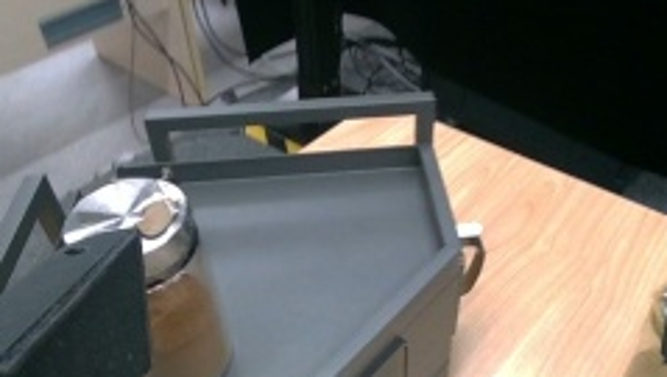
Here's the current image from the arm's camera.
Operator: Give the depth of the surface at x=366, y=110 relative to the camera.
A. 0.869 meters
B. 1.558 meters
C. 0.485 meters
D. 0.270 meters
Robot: C
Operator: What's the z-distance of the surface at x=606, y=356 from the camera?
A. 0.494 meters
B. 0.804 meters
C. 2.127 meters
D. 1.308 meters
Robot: A
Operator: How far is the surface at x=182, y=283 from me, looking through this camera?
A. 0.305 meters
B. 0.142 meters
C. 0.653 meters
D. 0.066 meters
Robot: A
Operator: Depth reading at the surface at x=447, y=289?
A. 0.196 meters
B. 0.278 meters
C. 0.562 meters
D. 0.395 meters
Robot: D
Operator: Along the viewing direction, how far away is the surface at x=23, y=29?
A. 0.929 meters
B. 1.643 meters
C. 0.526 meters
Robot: B
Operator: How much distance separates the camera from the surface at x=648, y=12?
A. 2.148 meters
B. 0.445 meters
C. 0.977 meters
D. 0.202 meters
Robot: C
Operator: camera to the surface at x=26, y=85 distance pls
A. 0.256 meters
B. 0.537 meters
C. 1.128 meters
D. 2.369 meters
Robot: D
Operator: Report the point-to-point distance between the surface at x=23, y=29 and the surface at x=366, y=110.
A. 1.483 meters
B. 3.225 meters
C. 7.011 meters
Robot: A
